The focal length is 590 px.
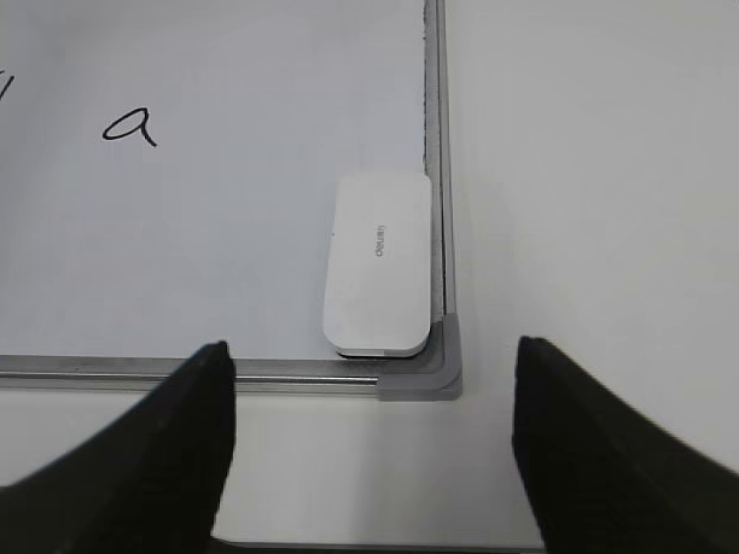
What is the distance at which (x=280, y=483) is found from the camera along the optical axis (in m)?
0.324

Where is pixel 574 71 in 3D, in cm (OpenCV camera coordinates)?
(16.4, -16.5, 47.1)

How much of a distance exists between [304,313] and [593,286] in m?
0.180

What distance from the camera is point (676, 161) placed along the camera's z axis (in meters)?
0.415

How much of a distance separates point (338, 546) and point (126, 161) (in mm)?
319

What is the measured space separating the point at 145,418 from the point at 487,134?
0.395 meters

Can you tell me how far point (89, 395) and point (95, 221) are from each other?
13.1 centimetres

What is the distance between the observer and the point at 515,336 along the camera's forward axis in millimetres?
356

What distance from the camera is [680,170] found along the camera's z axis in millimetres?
410

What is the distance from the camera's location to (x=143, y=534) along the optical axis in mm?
79

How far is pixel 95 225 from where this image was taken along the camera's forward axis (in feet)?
1.389

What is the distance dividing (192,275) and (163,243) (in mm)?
37

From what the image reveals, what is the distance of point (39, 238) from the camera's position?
0.422 m

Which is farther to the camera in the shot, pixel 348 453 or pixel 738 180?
pixel 738 180

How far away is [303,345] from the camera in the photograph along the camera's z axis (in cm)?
35.9

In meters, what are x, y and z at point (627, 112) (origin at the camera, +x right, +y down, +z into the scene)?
(0.194, -0.124, 0.444)

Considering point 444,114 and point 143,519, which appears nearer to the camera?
point 143,519

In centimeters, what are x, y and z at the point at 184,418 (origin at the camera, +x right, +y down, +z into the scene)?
(-2.9, 2.2, 9.4)

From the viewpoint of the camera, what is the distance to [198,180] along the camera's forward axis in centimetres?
43.8

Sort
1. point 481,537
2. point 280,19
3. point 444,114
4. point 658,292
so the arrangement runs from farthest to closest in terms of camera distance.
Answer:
point 280,19
point 444,114
point 658,292
point 481,537

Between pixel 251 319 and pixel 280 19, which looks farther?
pixel 280 19

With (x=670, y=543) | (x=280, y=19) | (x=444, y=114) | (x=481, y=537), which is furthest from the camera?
(x=280, y=19)

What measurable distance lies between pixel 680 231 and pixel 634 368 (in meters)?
0.106
